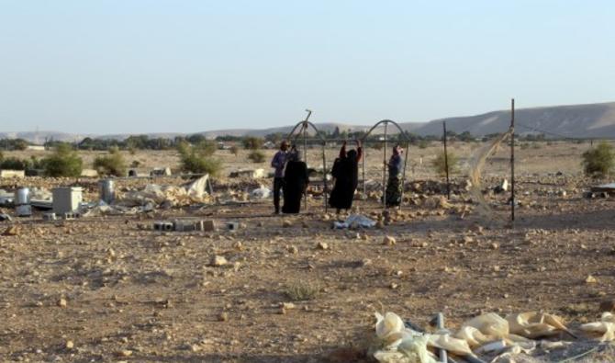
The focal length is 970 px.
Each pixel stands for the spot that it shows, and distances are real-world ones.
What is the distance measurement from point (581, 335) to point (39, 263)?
750 cm

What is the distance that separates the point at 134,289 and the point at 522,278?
4409mm

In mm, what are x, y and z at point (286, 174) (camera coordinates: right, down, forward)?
(-404, -144, 18922)

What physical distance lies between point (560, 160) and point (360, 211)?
30.7m

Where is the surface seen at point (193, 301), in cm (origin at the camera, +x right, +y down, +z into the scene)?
(-118, 125, 1002)

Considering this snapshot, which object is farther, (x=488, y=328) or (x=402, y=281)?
(x=402, y=281)

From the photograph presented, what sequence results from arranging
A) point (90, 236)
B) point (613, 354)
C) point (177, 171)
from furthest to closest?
point (177, 171) > point (90, 236) > point (613, 354)

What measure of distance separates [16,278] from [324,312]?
4308 millimetres

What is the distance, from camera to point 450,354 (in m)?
7.18

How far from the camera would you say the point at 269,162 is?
171 ft

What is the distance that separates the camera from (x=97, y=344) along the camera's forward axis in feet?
26.8

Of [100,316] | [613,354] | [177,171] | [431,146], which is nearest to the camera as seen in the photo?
[613,354]

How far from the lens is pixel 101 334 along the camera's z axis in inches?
338

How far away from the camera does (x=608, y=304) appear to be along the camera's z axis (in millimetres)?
9008

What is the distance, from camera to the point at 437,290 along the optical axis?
1043 centimetres

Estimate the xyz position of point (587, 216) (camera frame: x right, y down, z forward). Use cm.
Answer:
(507, 63, 1755)

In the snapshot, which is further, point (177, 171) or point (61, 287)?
point (177, 171)

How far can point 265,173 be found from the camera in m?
39.2

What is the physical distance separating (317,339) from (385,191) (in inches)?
463

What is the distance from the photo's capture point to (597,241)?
14.0 meters

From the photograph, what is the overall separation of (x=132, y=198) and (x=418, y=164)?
87.3 ft

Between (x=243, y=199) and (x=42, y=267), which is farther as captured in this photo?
(x=243, y=199)

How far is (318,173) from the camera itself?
31.3 m
